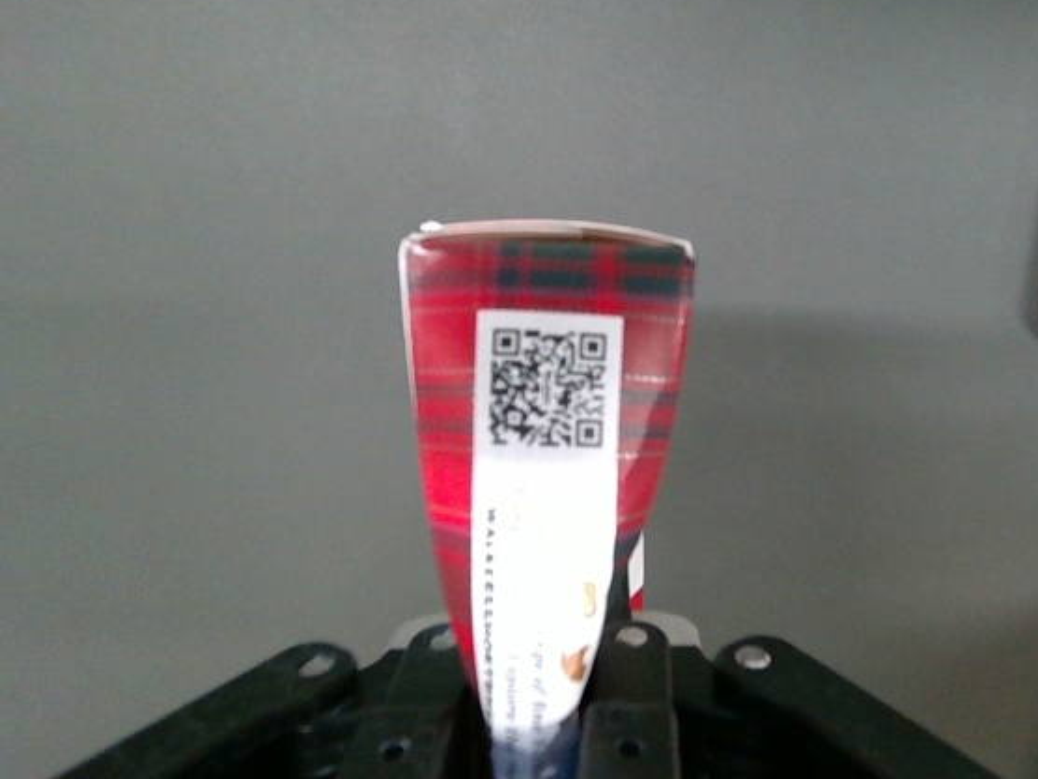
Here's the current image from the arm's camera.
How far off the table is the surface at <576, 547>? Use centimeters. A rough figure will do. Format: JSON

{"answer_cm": 40}

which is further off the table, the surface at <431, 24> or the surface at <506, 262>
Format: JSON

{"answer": "surface at <506, 262>"}

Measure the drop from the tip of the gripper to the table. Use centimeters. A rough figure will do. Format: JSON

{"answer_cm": 33}

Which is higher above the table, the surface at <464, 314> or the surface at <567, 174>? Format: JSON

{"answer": "surface at <464, 314>"}

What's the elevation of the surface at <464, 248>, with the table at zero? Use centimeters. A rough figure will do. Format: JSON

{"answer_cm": 39}

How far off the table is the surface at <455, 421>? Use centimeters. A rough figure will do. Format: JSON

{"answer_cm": 39}

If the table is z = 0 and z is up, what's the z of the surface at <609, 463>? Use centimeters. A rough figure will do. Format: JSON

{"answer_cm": 39}

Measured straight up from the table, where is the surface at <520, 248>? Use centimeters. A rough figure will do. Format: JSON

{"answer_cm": 39}

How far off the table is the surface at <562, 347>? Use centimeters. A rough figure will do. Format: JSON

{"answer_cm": 39}

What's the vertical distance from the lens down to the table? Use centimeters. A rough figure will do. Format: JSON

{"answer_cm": 48}

